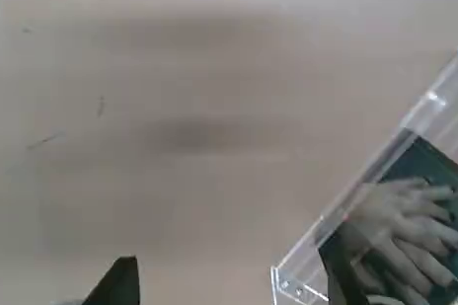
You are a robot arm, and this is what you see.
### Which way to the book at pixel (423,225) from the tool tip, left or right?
right

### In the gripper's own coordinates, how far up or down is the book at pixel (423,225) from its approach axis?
down by 4.4 cm

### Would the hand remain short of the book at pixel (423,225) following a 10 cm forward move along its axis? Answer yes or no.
yes

